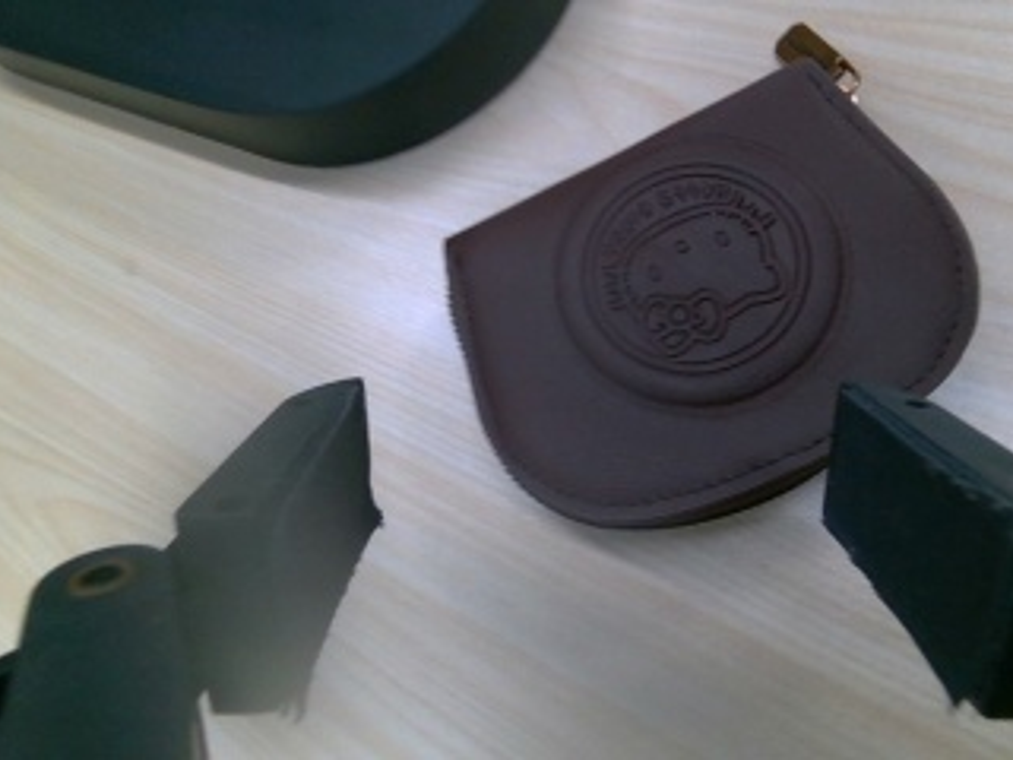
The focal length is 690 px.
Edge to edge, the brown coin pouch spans 10.5cm.
